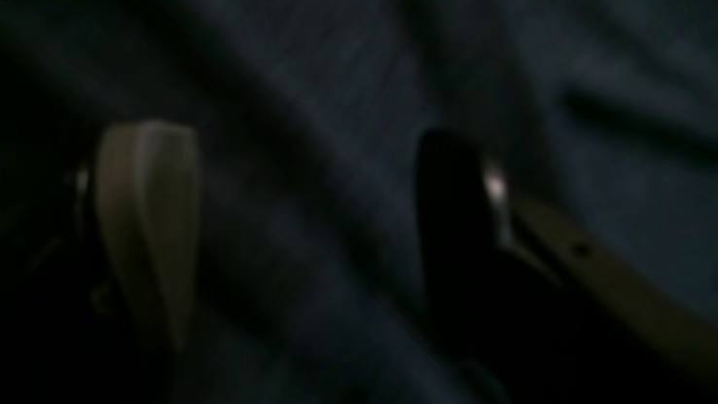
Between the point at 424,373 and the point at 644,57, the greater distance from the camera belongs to the point at 644,57.
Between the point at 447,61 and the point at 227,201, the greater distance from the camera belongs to the point at 447,61.
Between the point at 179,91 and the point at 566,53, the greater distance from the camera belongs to the point at 566,53.
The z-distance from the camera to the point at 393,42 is 149 millimeters.
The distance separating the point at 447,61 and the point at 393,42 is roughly 16 millimeters.
